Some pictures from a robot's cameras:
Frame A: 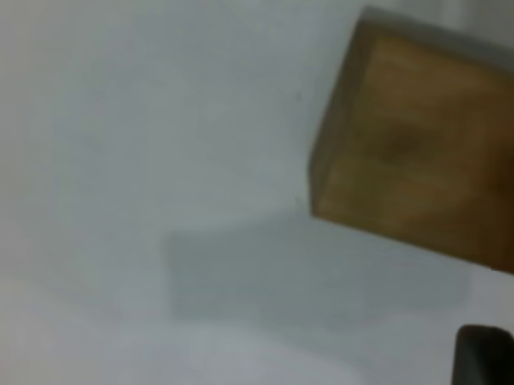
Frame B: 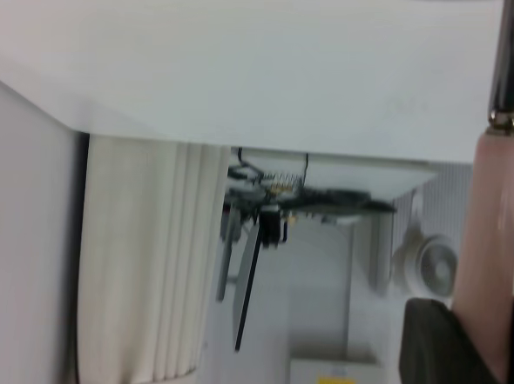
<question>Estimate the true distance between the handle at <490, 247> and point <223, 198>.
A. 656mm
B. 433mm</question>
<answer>A</answer>
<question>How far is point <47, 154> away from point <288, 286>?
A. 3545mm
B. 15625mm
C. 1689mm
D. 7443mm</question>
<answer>C</answer>
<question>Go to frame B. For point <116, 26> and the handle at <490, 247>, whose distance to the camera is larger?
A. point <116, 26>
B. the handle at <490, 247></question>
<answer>A</answer>
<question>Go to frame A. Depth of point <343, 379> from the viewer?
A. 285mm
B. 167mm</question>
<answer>B</answer>
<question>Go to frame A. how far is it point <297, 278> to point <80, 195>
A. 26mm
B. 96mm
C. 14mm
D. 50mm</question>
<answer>D</answer>
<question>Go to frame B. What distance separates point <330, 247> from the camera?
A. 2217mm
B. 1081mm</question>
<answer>A</answer>
